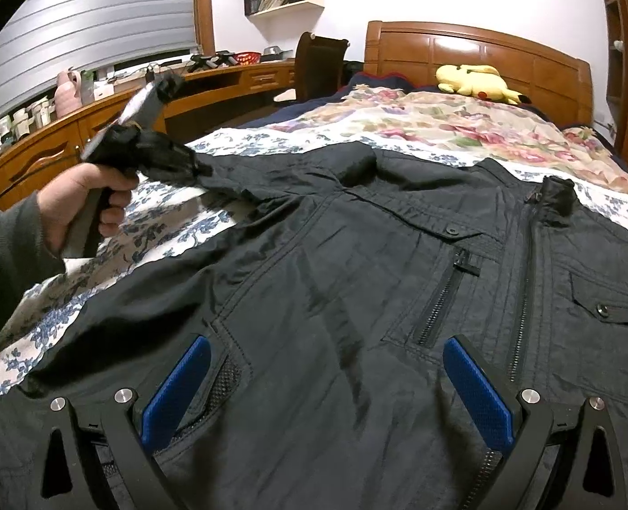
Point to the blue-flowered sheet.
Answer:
[159, 231]

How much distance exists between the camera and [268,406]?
13.9 cm

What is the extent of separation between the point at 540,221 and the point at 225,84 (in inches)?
60.10

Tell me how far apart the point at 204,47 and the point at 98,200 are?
5.850 ft

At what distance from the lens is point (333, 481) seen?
103mm

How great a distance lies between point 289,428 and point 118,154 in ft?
0.849

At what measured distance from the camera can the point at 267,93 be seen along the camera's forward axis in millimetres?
1498

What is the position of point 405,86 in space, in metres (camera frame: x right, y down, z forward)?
(0.517, -0.978, 1.334)

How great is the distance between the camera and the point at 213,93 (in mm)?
1161

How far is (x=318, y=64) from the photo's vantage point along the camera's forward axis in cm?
110.1

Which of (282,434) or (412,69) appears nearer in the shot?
(282,434)

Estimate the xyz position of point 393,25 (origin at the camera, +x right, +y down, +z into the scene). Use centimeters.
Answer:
(47.5, -144.0, 124.9)

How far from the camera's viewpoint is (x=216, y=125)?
1.319 metres

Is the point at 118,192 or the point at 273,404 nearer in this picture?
the point at 273,404

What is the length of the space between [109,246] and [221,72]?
127.2 centimetres

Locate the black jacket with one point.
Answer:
[351, 292]

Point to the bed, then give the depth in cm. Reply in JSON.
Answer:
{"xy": [477, 48], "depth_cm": 106.1}

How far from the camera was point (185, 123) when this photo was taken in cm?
112.6

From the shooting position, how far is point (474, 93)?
107.8 cm

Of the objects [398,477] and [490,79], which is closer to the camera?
[398,477]
